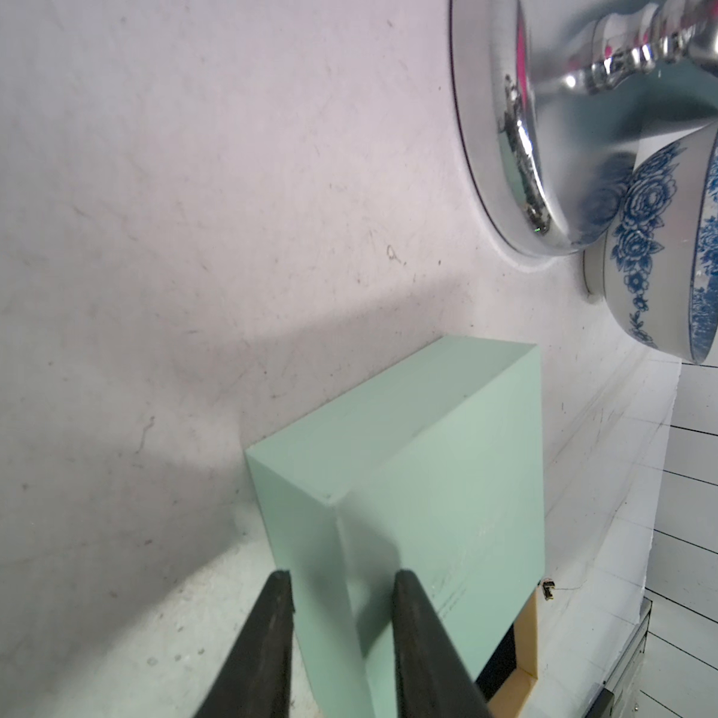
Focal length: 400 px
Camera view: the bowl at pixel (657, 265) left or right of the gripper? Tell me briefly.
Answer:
Right for the bowl at pixel (657, 265).
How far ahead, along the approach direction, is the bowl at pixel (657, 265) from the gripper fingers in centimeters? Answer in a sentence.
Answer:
That'd be 12.8 centimeters.
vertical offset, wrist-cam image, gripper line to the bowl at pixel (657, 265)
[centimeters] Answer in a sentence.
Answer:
Move 3.8 centimeters up.
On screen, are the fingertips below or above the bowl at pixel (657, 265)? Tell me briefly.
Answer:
In the photo, the fingertips are below the bowl at pixel (657, 265).
